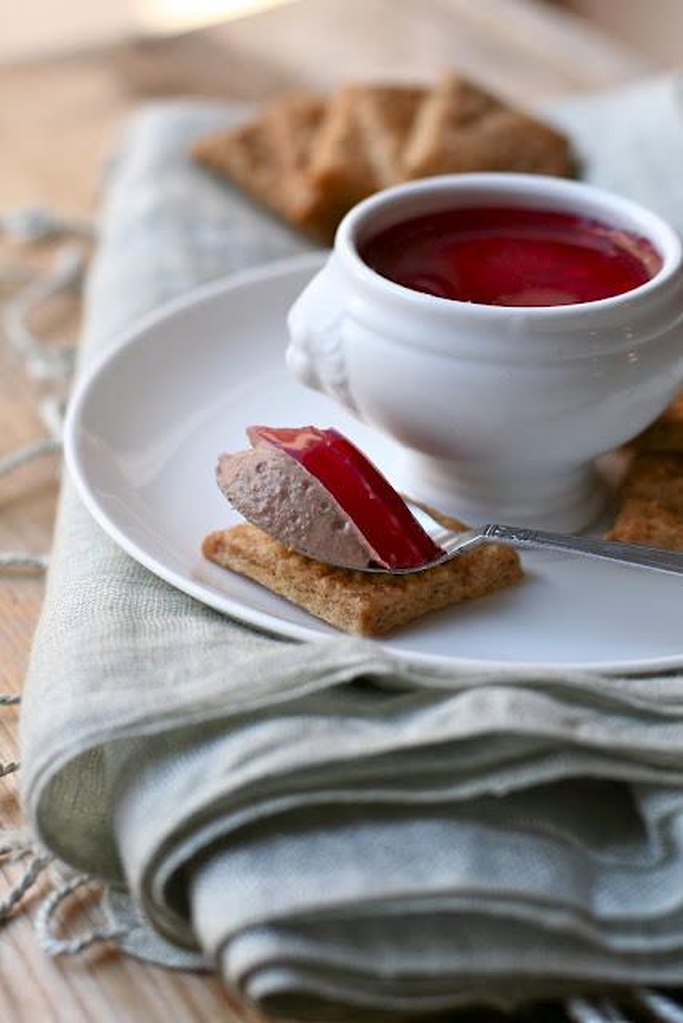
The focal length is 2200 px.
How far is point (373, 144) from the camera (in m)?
0.623
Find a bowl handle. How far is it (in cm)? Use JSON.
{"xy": [320, 336], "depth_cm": 46.7}
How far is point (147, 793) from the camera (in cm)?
38.8
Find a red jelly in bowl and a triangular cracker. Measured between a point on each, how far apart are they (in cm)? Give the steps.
Red jelly in bowl: at (511, 258), depth ≈ 47.8 cm
Triangular cracker: at (479, 136), depth ≈ 62.4 cm
Difference in the image plane ≈ 5.1 cm
Depth difference = 62.4 - 47.8 = 14.6 cm
Straight-line distance = sqrt(difference in the image plane^2 + depth difference^2) = sqrt(5.1^2 + 14.6^2) = 15.5 cm
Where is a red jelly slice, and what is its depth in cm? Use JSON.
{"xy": [355, 491], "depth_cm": 43.8}
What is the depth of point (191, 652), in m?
0.419
